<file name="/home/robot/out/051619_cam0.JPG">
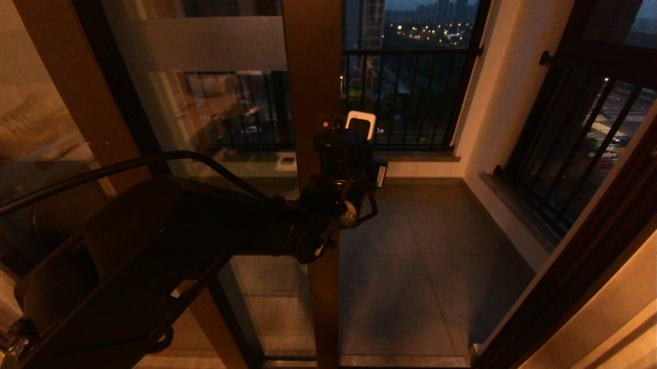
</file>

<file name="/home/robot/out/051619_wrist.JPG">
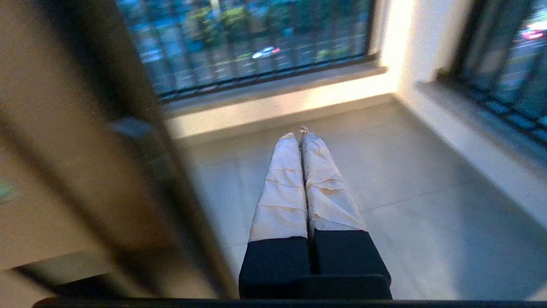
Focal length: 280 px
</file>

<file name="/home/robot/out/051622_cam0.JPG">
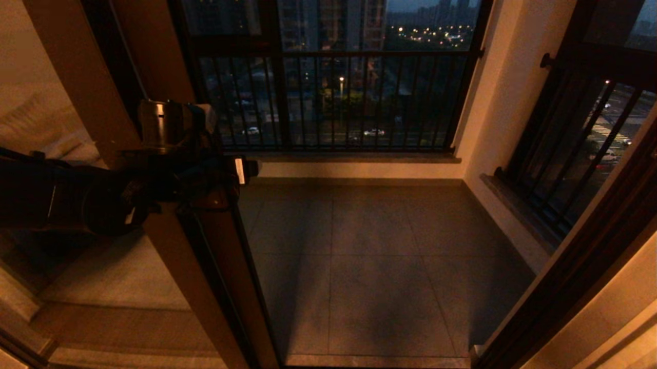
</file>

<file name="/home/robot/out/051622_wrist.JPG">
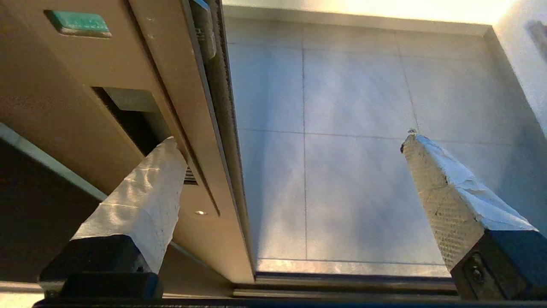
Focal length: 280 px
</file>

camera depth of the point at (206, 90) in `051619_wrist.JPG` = 1.76 m
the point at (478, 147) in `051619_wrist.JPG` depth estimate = 1.39 m
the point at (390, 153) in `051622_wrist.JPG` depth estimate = 1.36 m
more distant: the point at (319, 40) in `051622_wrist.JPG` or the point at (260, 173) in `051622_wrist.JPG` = The point at (319, 40) in `051622_wrist.JPG`
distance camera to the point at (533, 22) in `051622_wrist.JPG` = 1.46 m
